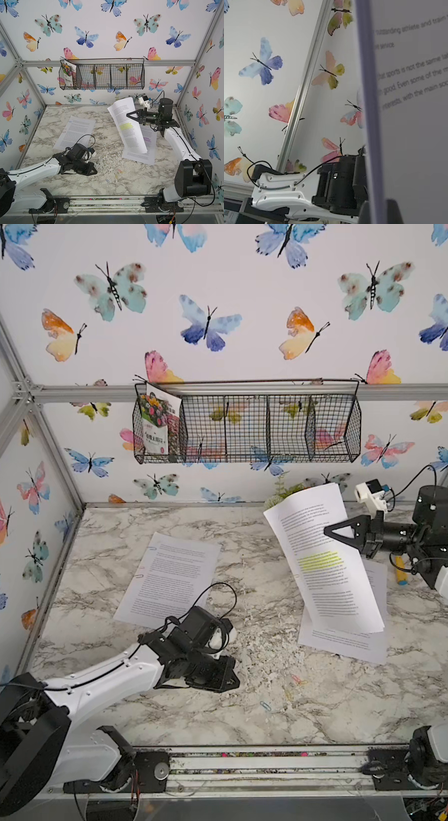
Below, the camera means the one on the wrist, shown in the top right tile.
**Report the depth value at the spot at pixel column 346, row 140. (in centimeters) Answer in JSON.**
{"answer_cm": 92.1}

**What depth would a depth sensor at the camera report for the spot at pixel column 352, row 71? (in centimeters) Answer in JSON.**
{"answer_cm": 83.7}

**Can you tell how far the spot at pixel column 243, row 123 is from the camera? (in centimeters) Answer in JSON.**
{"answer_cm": 89.1}

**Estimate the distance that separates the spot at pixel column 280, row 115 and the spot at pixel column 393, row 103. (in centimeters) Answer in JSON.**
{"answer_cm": 80.1}

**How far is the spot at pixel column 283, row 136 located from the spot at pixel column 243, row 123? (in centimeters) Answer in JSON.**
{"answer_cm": 13.4}

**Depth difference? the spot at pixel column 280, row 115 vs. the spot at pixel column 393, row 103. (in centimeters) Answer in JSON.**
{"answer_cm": 77.6}

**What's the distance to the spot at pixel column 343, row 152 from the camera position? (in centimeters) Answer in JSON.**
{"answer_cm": 93.5}

